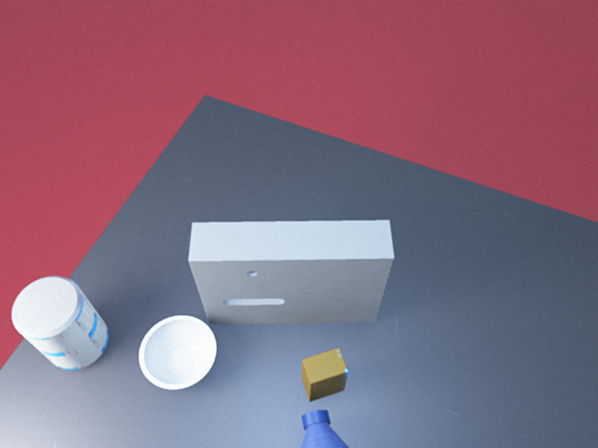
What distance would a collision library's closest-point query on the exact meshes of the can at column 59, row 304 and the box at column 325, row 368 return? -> around 244 mm
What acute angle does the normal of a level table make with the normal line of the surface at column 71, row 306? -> around 1 degree
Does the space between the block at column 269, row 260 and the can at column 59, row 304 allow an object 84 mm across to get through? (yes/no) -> yes
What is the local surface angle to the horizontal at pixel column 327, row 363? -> around 0 degrees
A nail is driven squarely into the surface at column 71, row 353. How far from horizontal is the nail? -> around 0 degrees
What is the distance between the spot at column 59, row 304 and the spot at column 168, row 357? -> around 147 mm
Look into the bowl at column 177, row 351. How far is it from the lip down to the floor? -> around 33 mm
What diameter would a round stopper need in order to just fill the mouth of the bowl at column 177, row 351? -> around 79 mm
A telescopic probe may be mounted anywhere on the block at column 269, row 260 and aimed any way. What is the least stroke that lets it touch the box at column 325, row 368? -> around 59 mm
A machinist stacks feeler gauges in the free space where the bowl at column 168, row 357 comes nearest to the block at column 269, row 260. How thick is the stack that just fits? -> around 12 mm
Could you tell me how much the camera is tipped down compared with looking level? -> around 57 degrees
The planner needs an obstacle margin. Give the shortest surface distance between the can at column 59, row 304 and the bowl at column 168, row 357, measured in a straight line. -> around 53 mm
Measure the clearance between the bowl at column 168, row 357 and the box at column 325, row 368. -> around 102 mm
